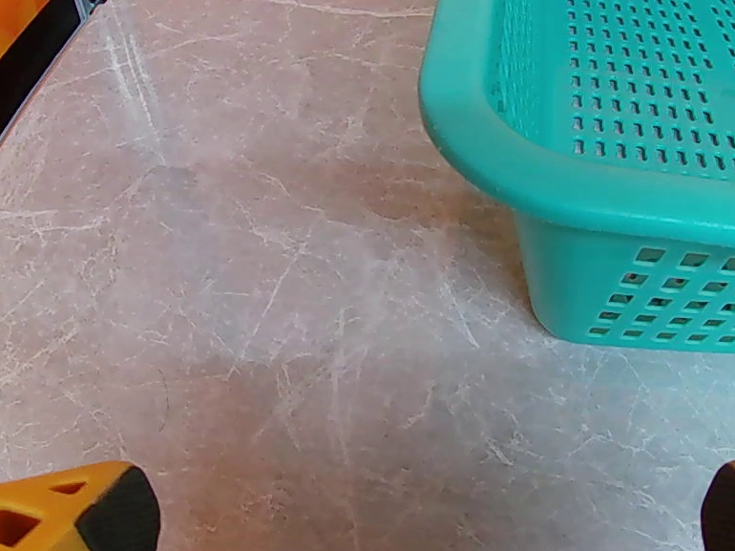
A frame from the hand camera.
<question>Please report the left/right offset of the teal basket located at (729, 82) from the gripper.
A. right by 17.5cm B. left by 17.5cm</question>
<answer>A.</answer>
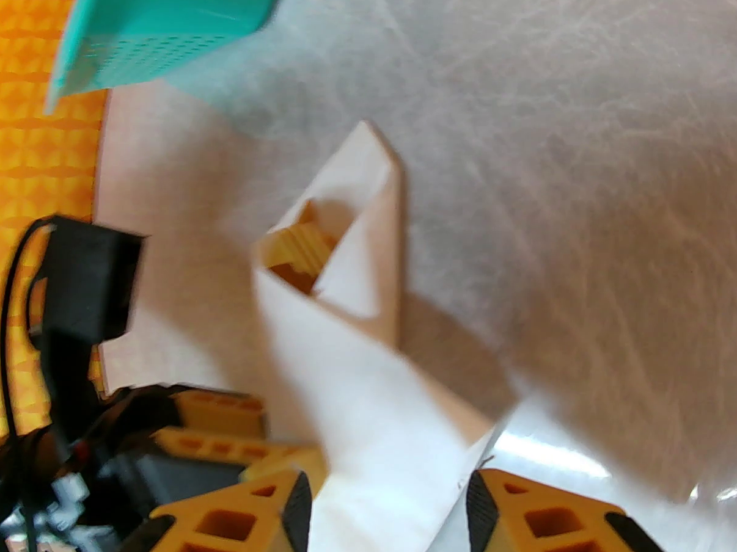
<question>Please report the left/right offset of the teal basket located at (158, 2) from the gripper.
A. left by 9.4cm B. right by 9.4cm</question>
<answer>A.</answer>
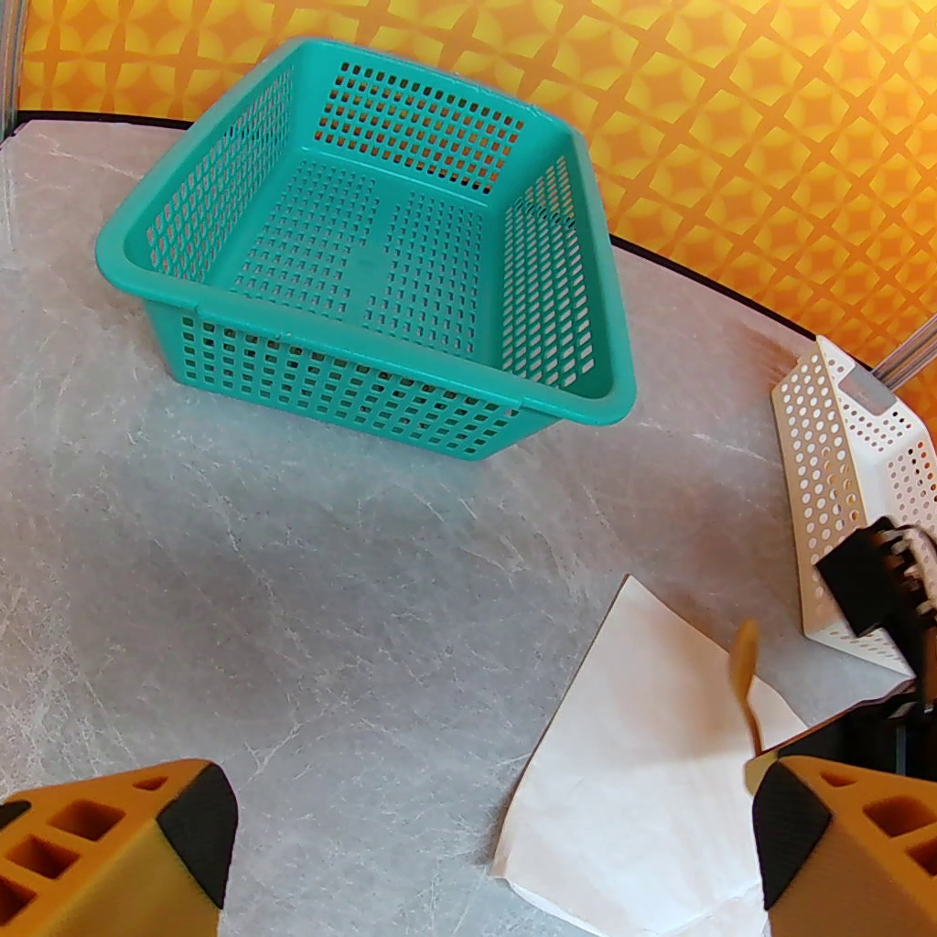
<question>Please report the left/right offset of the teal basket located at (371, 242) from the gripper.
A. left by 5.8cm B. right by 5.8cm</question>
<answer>A.</answer>
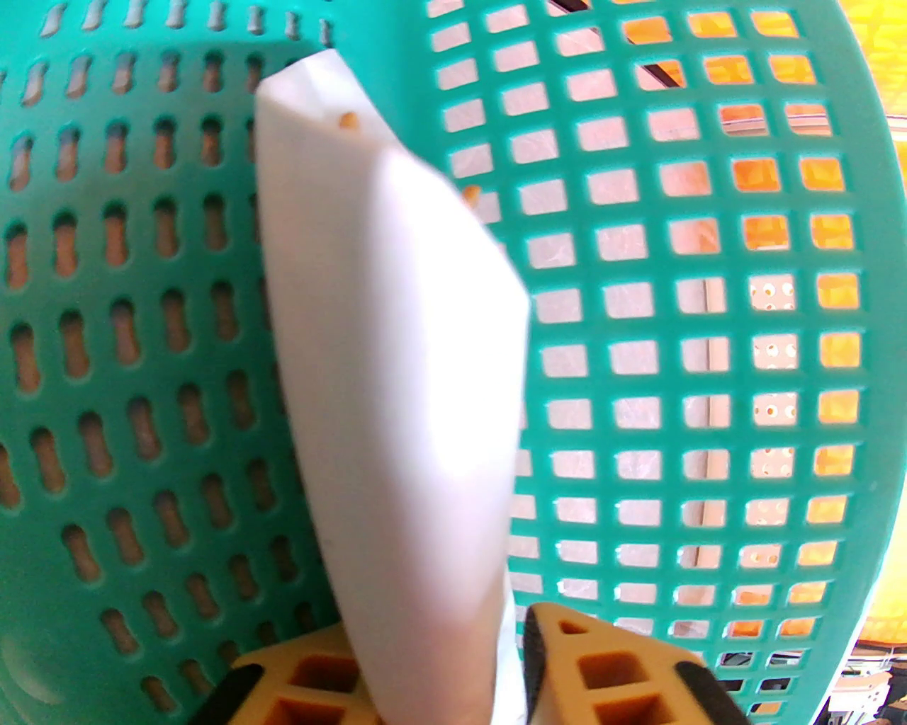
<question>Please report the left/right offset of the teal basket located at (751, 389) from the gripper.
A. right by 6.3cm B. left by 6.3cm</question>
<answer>A.</answer>
